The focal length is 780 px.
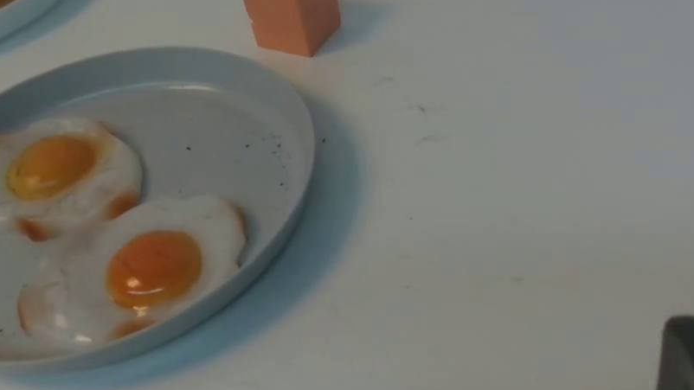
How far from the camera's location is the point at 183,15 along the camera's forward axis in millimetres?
465

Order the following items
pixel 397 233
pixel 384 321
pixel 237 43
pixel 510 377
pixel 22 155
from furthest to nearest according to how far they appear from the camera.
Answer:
pixel 237 43, pixel 22 155, pixel 397 233, pixel 384 321, pixel 510 377

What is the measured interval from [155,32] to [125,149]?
0.369 ft

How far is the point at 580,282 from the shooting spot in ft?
0.944

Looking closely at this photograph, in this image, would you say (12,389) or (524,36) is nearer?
(12,389)

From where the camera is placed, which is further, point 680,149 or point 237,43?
point 237,43

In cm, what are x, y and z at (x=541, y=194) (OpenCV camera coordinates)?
(8.1, 0.0, 32.2)

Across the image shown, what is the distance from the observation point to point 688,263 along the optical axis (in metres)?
0.286

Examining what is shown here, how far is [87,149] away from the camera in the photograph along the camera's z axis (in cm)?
37.1

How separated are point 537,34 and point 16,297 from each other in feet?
0.893

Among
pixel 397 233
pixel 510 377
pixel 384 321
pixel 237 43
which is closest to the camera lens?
pixel 510 377

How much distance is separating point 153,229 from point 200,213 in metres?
0.020

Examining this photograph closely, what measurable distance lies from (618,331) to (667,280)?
0.099 feet

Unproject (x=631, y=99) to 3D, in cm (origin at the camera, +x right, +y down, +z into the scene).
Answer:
(13.1, -4.4, 35.5)

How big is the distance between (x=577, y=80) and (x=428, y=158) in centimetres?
8.7

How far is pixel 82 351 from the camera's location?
0.278m

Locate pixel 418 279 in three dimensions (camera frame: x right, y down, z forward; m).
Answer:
(0.027, 0.033, 0.301)

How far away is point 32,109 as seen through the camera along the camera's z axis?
15.68 inches

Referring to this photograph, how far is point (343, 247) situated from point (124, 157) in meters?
0.117

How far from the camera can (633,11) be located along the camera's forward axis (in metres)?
0.403

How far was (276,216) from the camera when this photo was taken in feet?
1.085

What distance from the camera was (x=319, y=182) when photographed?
347 millimetres

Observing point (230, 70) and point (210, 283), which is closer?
point (210, 283)
